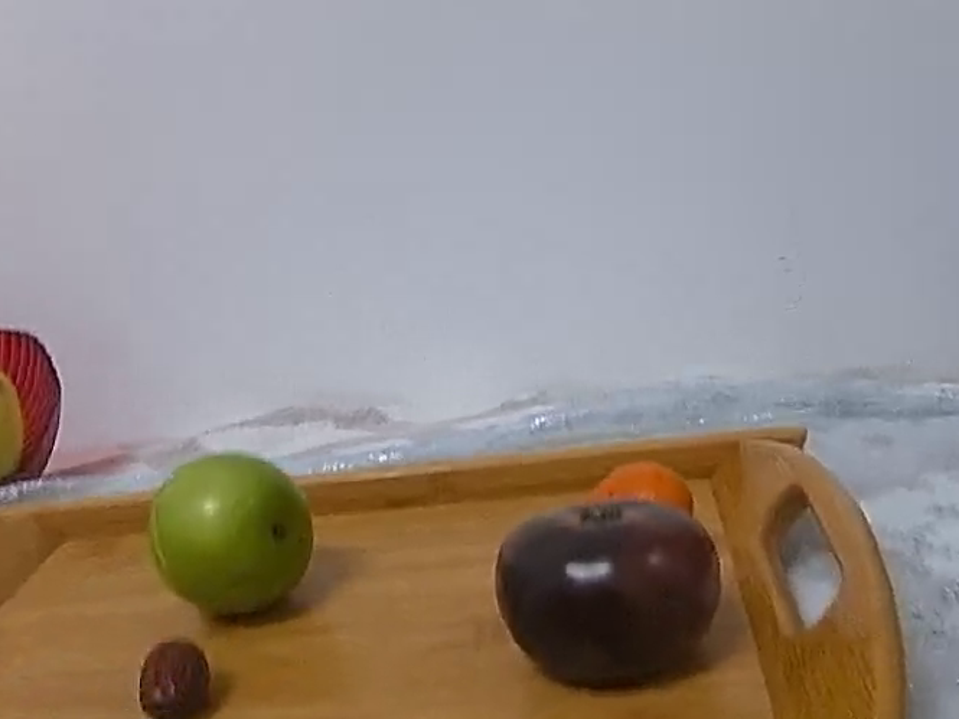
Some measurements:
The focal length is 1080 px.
Express, in the camera's frame, the shift needed to bring the dark purple round fruit located at x=604, y=590 to the location of the green apple located at x=228, y=525: left/right, up/down, forward/back. Give it in cm.

12.3 cm to the left / 1.5 cm up / 6.4 cm forward

Looking at the gripper camera image, is the dark purple round fruit located at x=604, y=590 narrower than 11 cm?

Yes

Does the green apple located at x=228, y=525 have a width larger than 10 cm?

No

